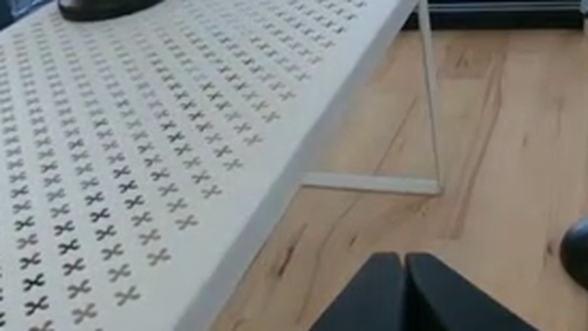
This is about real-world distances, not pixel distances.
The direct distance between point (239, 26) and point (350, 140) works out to 22 centimeters.
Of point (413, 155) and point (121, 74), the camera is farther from point (413, 155).
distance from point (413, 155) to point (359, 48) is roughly 23 centimeters
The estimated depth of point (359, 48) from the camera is 31 centimeters.
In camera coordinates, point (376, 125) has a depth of 57 centimeters.
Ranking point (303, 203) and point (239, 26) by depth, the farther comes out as point (303, 203).
